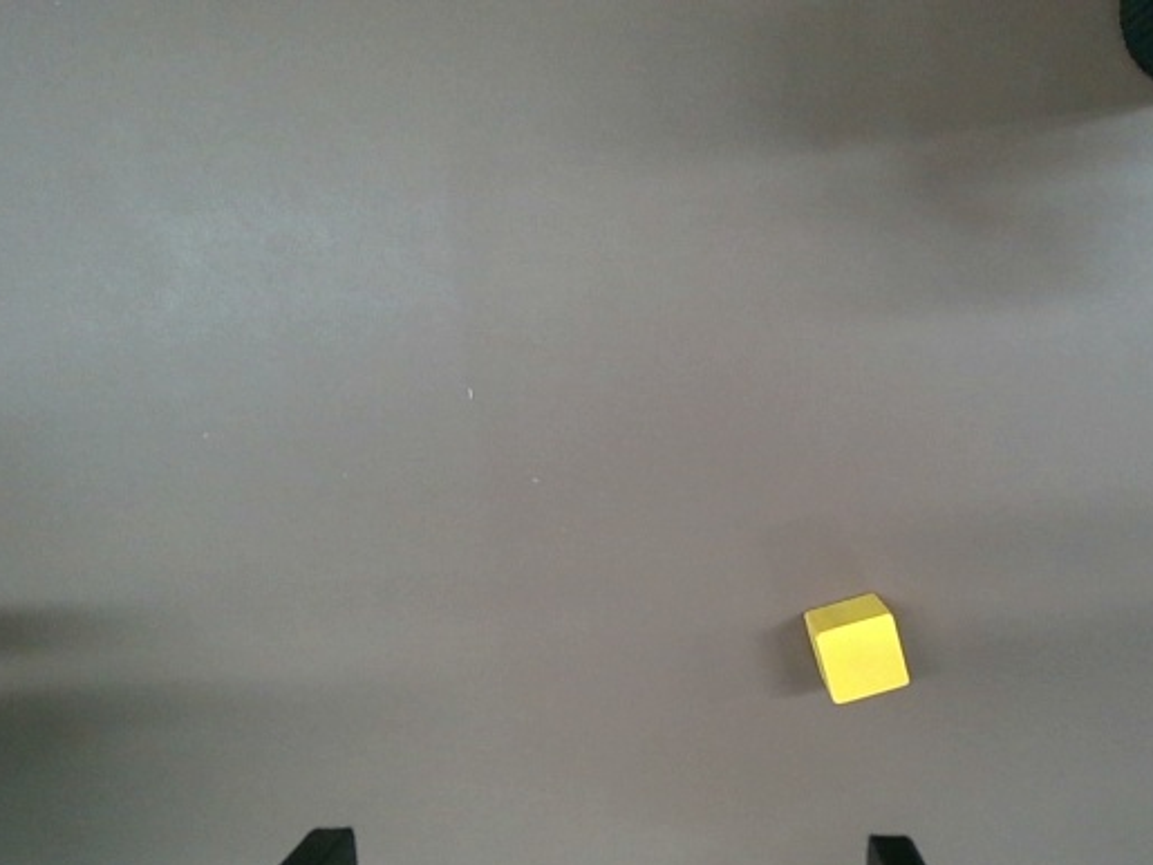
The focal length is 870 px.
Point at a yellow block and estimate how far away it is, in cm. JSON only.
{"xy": [854, 633], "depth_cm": 52.5}
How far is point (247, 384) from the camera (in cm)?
54.2
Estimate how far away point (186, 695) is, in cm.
58.7
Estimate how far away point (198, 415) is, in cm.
54.6
